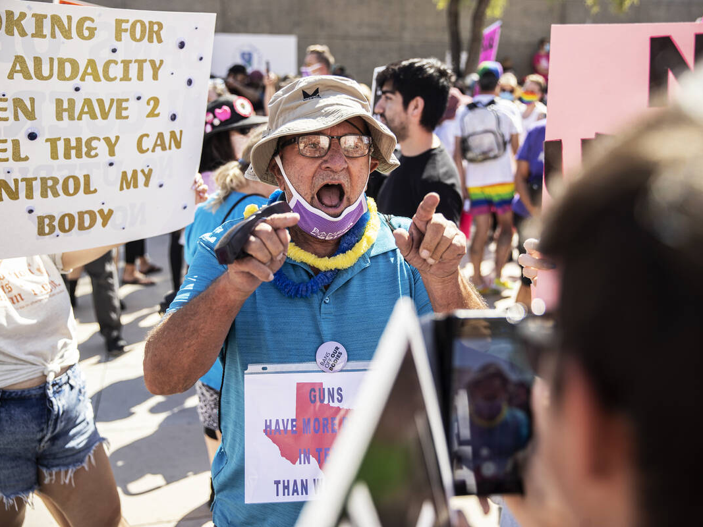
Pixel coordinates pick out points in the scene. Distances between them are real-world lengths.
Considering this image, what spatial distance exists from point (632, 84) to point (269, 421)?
4.65 ft

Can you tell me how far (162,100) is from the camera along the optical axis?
237cm

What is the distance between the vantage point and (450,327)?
87 cm

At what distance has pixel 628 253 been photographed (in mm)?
490

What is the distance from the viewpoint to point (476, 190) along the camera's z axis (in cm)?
686

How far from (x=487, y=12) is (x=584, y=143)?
1876cm

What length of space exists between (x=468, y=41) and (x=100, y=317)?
18.6m

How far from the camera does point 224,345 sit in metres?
1.83

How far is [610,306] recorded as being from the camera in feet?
1.62

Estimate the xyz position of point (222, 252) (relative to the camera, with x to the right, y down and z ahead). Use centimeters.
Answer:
(-29, -2, 148)

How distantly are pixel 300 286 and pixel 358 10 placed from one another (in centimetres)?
1976

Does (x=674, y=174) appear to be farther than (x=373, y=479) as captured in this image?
No

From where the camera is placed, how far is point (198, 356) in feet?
5.57

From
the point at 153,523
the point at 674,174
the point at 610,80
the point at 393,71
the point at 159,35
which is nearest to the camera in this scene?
the point at 674,174

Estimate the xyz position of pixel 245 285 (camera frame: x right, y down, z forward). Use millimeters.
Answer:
(-253, 53, 1553)

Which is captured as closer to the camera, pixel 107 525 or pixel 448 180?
pixel 107 525

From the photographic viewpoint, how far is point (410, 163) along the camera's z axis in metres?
3.78

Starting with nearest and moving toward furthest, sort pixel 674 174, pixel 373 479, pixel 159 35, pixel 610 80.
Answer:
pixel 674 174 < pixel 373 479 < pixel 610 80 < pixel 159 35

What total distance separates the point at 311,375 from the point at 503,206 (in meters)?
5.40

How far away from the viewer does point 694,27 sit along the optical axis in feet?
5.93

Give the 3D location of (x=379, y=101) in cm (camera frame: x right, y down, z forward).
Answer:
(17, -101, 403)

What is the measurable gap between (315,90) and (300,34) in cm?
1892

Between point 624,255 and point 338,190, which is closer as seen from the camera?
point 624,255
